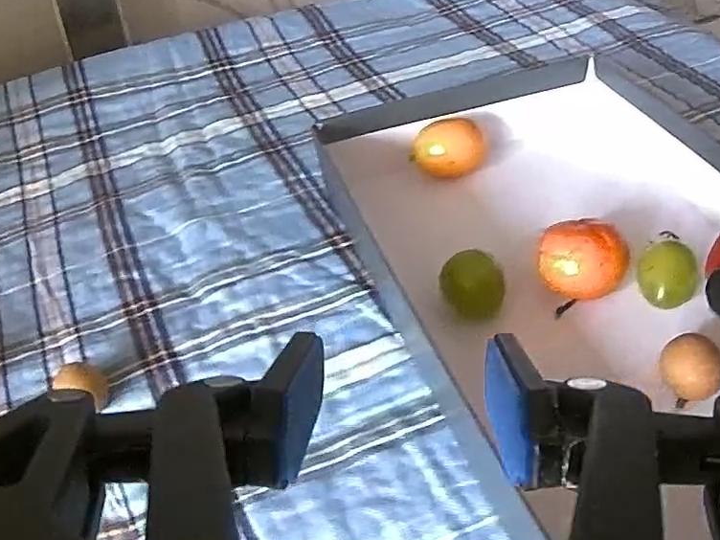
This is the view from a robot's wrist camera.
1. Suppose the image is mirrored so that its left and right trade places. Is the cloth near 127,211 then on the right or left side?
A. right B. left
A. right
2. If the photo is cropped starting at the lower edge, would the small orange fruit near 452,146 be removed before the green fruit near 473,284?
A. yes B. no
B. no
